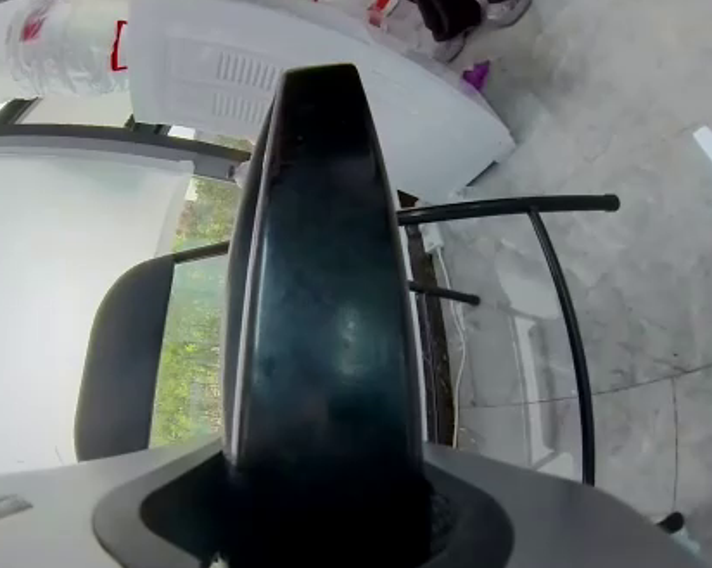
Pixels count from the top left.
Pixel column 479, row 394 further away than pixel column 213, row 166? No.
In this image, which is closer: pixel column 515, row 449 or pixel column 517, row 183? Pixel column 515, row 449.
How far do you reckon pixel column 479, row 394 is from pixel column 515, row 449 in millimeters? Around 141 millimeters.
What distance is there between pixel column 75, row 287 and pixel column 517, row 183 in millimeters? Around 1225 millimeters.
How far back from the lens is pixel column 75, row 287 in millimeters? Around 512 millimeters.
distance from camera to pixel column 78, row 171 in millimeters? Around 621 millimeters.
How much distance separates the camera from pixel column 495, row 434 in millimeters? Around 484 millimeters.
